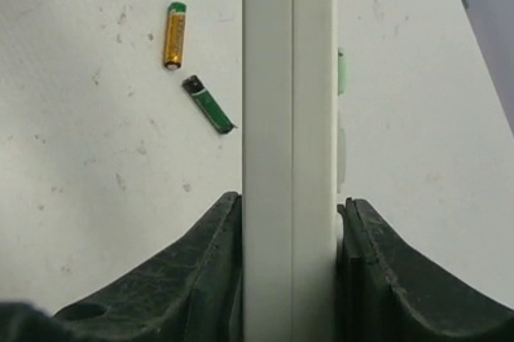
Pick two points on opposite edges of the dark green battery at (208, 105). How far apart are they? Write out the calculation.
Physical span ≈ 4.2 cm
Edges: (188, 79), (228, 132)
Span in pixels = sqrt((228 - 188)^2 + (132 - 79)^2) = 66 px
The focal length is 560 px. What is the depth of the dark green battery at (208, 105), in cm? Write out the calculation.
Distance = focal length * physical span / span in pixels = 560 * 4.2 / 66 = 35.6 cm
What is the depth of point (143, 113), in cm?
32.8
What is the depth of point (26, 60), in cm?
28.2
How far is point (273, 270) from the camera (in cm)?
11.1
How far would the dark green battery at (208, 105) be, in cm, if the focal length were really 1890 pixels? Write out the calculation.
Distance = focal length * physical span / span in pixels = 1890 * 4.2 / 66 = 120.3 cm
